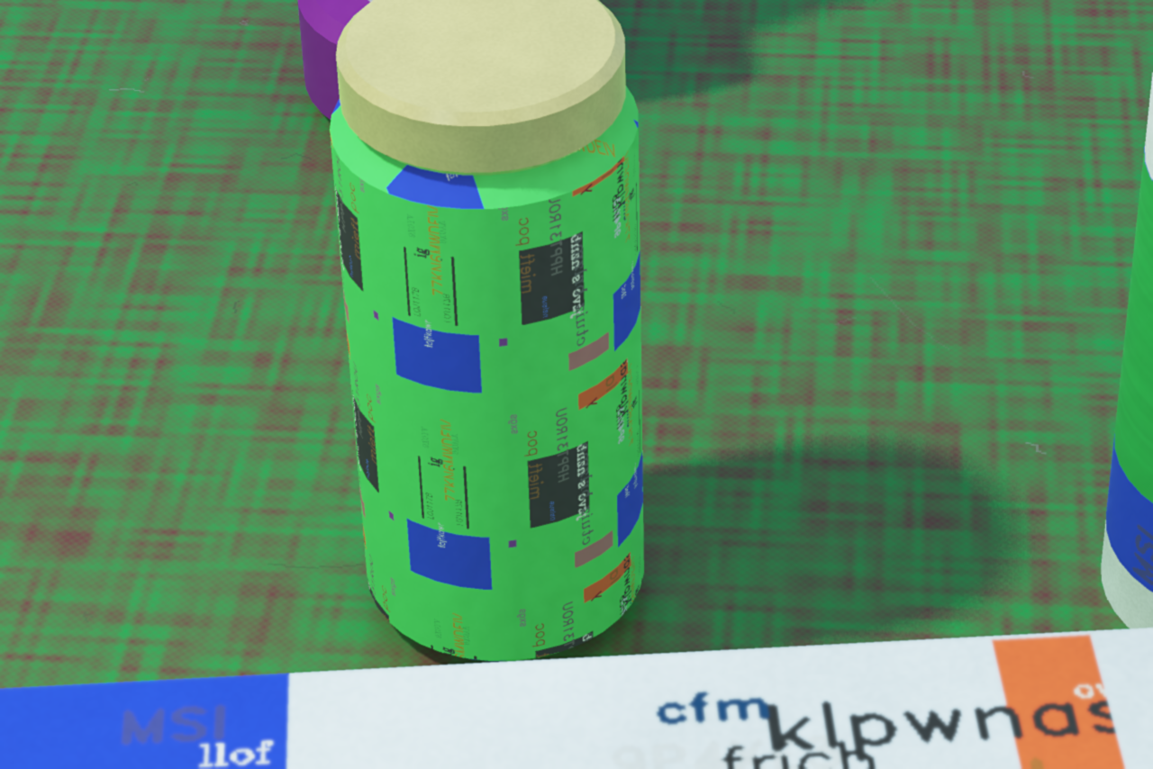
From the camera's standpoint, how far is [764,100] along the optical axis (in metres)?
0.900

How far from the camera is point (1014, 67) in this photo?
910 millimetres

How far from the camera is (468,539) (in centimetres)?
69.1

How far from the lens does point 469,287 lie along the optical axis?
649mm

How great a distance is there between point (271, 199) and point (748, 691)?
0.572m

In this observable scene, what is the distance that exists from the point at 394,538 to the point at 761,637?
8.8 centimetres

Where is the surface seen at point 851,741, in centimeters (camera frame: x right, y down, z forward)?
(2.6, 3.4, 30.3)

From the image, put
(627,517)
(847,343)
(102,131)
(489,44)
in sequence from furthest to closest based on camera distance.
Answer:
1. (102,131)
2. (847,343)
3. (627,517)
4. (489,44)

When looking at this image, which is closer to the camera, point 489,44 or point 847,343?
point 489,44

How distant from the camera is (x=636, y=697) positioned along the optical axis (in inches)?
12.14

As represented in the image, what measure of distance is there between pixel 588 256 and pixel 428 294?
1.32 inches

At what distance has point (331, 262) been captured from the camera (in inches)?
33.19

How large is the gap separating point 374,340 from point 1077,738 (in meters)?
0.382

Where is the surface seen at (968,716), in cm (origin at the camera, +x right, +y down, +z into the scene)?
(3.7, 3.2, 30.5)

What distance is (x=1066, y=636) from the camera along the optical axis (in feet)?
1.029

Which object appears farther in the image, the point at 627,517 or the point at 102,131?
the point at 102,131

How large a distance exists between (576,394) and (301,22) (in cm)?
24.9

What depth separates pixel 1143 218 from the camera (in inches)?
26.40

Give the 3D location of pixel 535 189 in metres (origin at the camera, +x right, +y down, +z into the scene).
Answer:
(-0.008, -0.039, 0.638)

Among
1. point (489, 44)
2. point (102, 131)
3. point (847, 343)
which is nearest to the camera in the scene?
point (489, 44)

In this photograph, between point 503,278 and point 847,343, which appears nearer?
point 503,278

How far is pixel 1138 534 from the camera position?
2.323 feet

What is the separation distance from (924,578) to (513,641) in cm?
10.0
